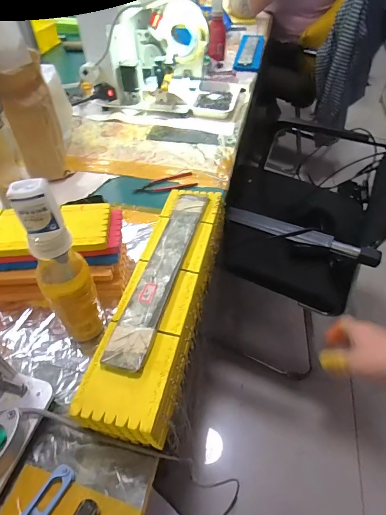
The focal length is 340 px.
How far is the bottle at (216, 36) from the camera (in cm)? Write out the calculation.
Edges: (218, 16), (216, 61)
Actual size ≈ 15.1 cm
Apparent size = √((218 - 216)² + (61 - 16)²) = 45 px
Depth = focal length × actual size / apparent size = 340 × 15.1 / 45 = 114.1 cm
